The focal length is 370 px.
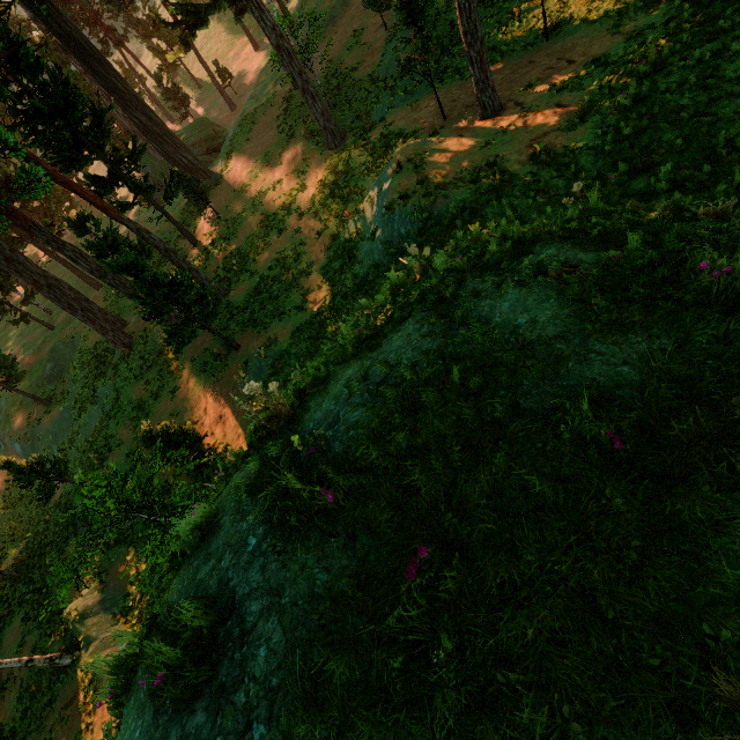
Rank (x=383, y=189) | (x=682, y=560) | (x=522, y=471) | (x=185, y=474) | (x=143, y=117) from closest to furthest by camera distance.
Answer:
(x=682, y=560) < (x=522, y=471) < (x=383, y=189) < (x=185, y=474) < (x=143, y=117)

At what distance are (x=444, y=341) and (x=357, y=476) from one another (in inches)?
66.2

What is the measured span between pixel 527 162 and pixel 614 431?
11.1 m

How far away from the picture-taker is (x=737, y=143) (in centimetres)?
725

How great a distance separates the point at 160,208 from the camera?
2334cm

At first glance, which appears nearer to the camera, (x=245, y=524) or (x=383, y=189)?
(x=245, y=524)

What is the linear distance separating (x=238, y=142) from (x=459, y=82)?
19.4 meters

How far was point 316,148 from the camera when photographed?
942 inches

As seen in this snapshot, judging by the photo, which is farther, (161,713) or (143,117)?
(143,117)

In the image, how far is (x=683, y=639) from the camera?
1.71 m

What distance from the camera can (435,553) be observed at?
93.6 inches

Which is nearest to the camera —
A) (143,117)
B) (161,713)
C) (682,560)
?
(682,560)

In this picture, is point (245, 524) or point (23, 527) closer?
point (245, 524)

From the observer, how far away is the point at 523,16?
15.7 m

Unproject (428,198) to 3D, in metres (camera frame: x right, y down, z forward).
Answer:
(1.96, -5.75, 12.39)

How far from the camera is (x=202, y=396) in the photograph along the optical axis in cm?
1759

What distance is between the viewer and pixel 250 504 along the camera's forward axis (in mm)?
3756

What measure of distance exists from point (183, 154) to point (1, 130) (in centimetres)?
1597

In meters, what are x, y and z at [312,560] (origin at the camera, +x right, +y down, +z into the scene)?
(-0.44, 1.46, 2.84)

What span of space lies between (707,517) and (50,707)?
64.8 feet

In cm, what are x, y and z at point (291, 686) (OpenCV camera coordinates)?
(-48, 196, 229)

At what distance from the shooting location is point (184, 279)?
15.1 m

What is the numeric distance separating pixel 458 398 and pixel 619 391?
1161 millimetres
